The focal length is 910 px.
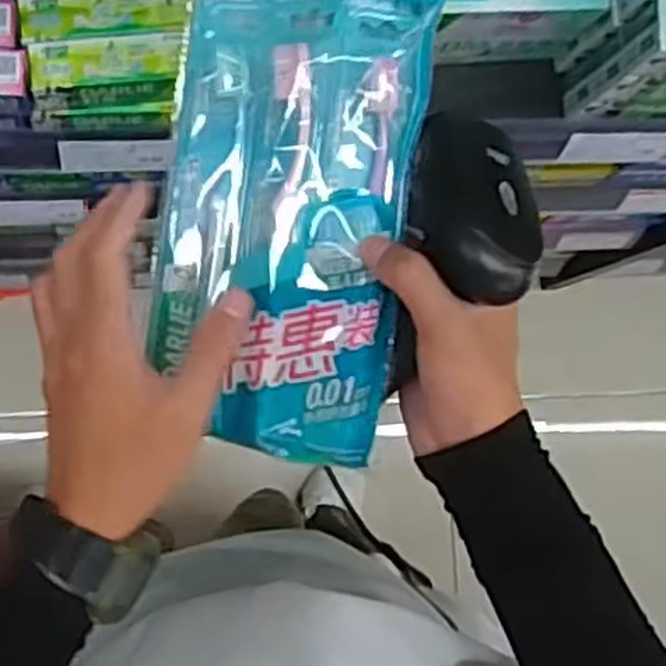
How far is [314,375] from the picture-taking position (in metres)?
0.435

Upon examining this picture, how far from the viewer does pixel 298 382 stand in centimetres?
43.5

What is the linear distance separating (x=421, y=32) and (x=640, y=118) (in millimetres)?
407

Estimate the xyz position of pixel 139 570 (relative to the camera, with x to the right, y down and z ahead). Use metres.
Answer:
(-0.085, 0.103, 0.394)

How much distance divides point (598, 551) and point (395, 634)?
0.104m

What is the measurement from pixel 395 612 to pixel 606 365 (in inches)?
54.40

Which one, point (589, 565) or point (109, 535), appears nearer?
point (109, 535)

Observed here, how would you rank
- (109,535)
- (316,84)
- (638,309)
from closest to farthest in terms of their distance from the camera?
(109,535) → (316,84) → (638,309)

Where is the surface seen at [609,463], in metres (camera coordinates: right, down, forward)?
(0.530, 0.252, 1.849)

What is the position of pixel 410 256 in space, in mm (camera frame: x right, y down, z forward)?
(34, -35, 414)

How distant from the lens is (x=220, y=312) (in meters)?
0.403

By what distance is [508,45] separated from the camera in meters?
0.732

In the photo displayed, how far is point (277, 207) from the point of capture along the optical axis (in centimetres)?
43.0

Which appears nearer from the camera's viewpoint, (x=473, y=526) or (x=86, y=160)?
(x=473, y=526)

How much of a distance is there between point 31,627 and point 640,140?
62.5 cm

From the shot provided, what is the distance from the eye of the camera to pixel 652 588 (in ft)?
6.013

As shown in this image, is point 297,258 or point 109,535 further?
point 297,258

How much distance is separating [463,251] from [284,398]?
10.8cm

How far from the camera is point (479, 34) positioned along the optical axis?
726 mm

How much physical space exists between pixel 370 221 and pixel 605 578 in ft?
0.647

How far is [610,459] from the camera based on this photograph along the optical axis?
6.015 feet

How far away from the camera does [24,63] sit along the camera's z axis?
2.012ft

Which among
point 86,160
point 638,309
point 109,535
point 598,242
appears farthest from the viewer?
point 638,309
